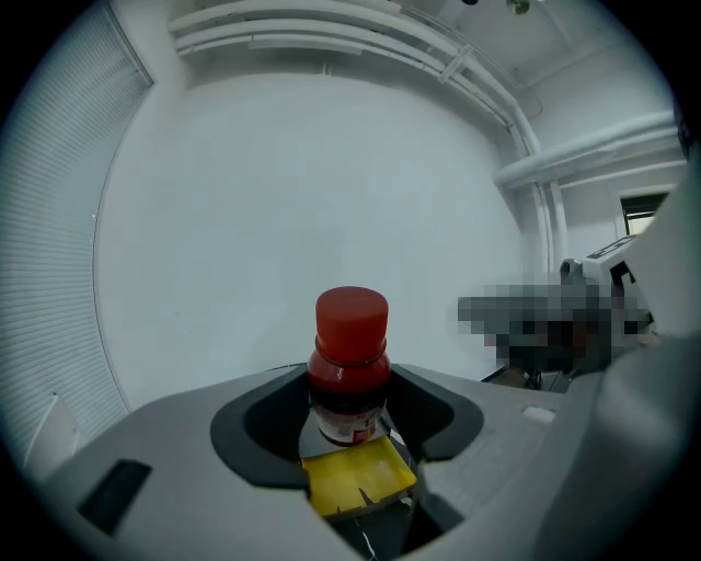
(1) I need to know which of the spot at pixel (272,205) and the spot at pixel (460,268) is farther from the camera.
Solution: Farther: the spot at pixel (460,268)
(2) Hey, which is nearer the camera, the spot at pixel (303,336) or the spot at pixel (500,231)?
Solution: The spot at pixel (303,336), I think.
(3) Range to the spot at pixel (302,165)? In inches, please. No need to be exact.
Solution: Close to 29 inches.
